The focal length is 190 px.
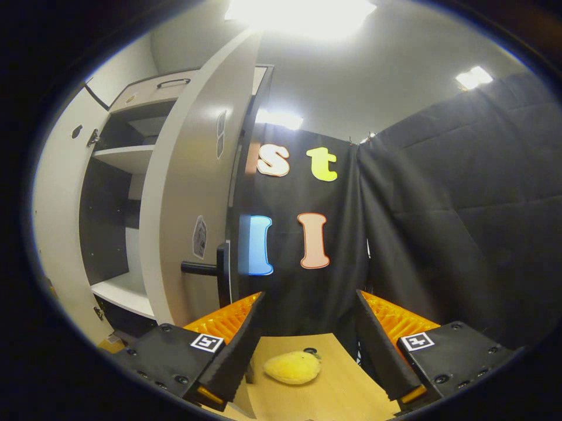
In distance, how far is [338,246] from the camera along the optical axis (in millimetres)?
919

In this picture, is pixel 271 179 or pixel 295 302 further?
pixel 271 179

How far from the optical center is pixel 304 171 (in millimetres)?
1024

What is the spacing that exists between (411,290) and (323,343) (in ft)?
1.61

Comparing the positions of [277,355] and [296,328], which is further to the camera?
[296,328]

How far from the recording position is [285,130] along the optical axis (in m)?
1.14

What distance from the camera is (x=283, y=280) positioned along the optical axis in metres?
0.79

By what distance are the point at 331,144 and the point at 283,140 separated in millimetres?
360

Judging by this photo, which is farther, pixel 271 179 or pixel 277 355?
pixel 271 179

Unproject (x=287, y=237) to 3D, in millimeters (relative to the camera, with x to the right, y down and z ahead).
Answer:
(27, 139, 855)

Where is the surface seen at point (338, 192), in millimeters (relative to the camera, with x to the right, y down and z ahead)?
(332, -119, 1040)

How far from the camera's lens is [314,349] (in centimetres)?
59.2

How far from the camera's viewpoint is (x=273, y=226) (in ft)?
2.79

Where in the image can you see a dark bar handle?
(200, 267)

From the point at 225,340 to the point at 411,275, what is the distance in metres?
0.78

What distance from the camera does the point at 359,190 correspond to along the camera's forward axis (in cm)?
105.2

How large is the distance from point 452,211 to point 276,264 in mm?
756

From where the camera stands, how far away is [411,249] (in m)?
0.61
